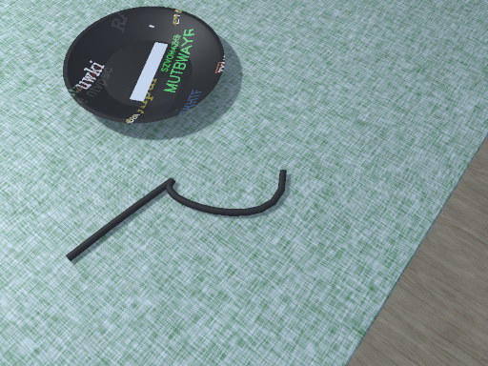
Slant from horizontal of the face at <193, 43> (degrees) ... 28 degrees
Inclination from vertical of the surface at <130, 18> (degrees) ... 57 degrees
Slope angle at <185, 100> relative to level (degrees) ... 30 degrees
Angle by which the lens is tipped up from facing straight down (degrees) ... 30 degrees
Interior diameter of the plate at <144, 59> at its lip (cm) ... 15.8 cm
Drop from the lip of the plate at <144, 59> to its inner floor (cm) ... 1.8 cm
